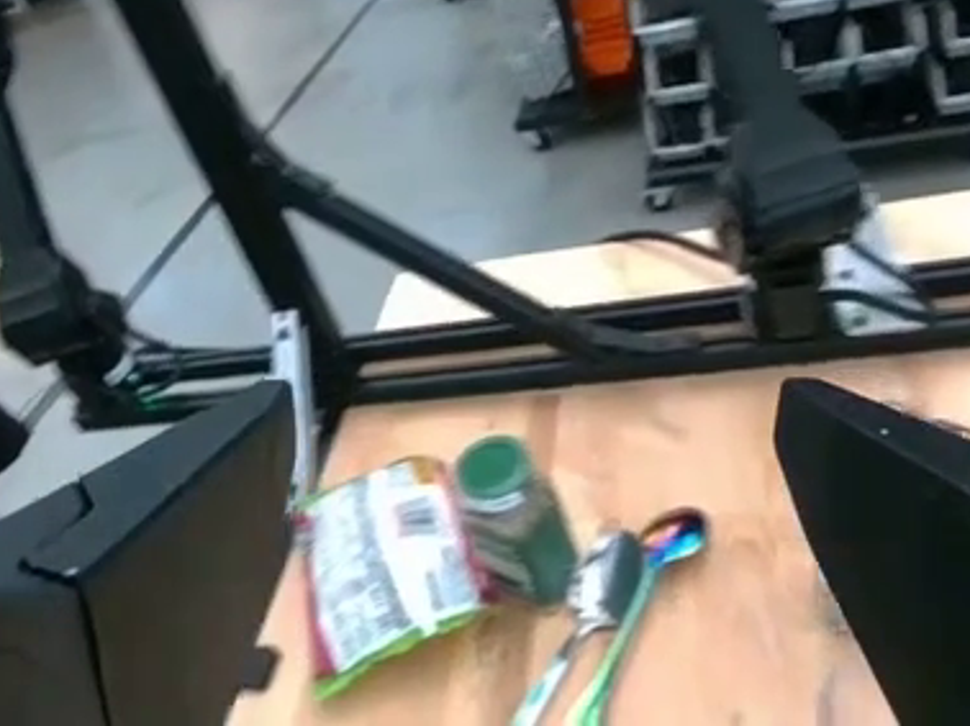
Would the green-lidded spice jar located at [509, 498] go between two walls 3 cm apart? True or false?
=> False
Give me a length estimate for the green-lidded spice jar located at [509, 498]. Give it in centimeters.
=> 10.4
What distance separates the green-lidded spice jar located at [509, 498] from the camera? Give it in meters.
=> 0.436
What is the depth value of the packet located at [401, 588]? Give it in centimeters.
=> 49.1
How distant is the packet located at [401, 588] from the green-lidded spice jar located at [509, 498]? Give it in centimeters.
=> 10.7
